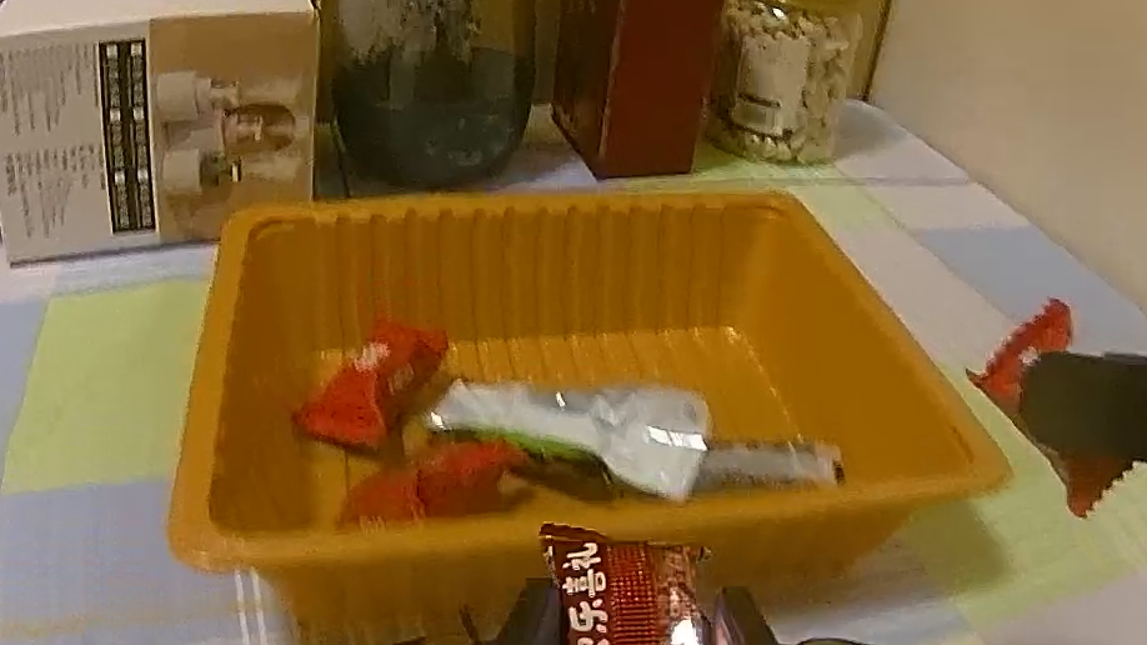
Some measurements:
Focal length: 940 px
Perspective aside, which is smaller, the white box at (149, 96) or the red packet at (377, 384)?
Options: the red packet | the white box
the red packet
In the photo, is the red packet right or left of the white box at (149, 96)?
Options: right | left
right
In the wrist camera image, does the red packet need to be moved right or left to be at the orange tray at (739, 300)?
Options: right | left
right
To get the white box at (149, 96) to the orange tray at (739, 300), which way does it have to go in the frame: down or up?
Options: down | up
down
